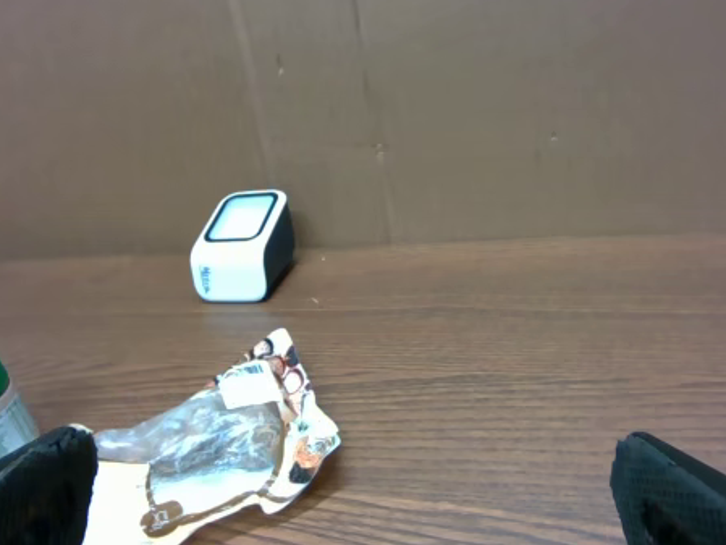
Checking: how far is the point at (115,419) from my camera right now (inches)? 16.6
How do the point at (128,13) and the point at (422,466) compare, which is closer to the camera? point at (422,466)
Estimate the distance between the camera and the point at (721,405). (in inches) 13.2
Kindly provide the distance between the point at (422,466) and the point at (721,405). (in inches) 7.8
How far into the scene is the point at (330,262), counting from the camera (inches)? 24.8
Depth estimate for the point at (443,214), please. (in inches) 24.5
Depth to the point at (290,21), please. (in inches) 22.4
